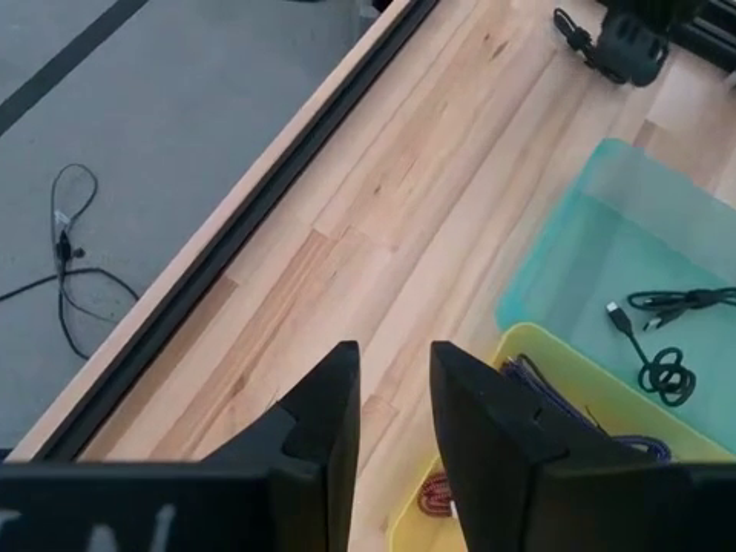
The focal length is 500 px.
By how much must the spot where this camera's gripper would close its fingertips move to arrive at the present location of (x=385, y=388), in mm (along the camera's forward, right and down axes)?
(288, 7, 70)

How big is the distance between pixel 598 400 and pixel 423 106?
1.014ft

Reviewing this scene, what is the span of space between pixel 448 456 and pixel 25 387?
4.379 ft

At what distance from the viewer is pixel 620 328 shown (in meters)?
0.434

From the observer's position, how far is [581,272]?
17.77 inches

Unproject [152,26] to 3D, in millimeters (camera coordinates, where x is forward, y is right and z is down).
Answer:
(1513, -668, -772)

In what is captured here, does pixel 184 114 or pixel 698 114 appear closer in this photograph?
pixel 698 114

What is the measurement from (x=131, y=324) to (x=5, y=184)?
121.9 cm

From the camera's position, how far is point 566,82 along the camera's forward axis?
0.524 meters

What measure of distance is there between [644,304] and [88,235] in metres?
1.275

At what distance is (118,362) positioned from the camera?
371 millimetres

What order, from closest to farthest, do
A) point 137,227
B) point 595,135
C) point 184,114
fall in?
point 595,135 < point 137,227 < point 184,114

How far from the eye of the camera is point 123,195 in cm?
131.0

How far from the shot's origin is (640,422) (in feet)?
1.208

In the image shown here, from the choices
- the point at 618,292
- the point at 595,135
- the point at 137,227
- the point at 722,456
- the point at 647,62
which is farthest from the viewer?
the point at 137,227

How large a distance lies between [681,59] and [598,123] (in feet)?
0.476

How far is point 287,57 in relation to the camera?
1539 millimetres

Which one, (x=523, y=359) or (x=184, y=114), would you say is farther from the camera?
(x=184, y=114)

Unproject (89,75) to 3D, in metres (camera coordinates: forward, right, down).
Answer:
(1.421, -0.814, -0.585)

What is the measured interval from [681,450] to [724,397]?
0.319 feet

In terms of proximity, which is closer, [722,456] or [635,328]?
[722,456]

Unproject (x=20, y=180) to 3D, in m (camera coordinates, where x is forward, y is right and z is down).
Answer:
(1.287, -0.926, -0.256)

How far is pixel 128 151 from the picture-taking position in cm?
135.5

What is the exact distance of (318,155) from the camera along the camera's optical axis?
46.0cm

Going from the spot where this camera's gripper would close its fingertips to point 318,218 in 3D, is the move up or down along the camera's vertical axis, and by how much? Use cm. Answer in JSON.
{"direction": "up", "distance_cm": 7.1}

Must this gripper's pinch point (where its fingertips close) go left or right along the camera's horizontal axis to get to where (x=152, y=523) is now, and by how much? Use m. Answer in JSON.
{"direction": "left", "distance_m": 0.023}

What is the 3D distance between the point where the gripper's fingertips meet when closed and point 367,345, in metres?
0.300
